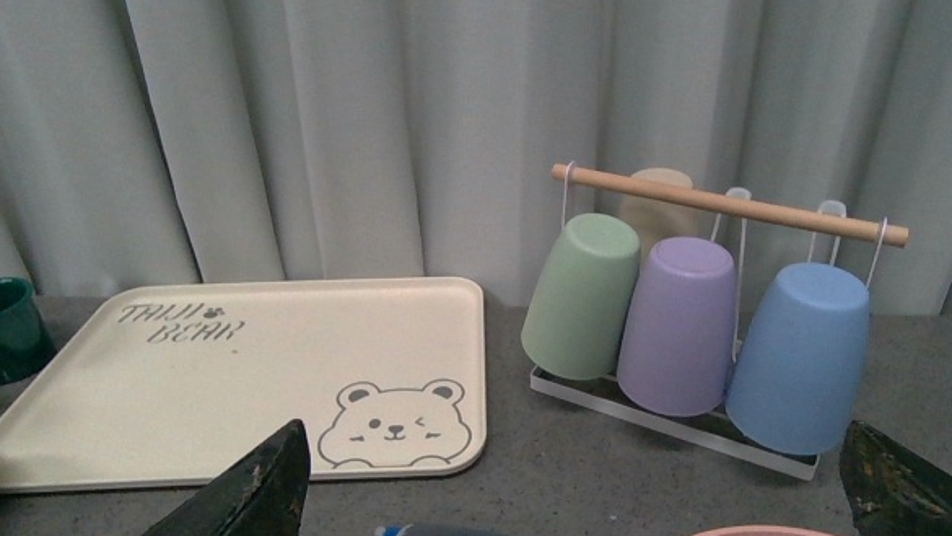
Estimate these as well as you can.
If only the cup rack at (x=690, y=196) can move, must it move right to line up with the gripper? no
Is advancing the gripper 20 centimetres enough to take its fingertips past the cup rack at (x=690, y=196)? no
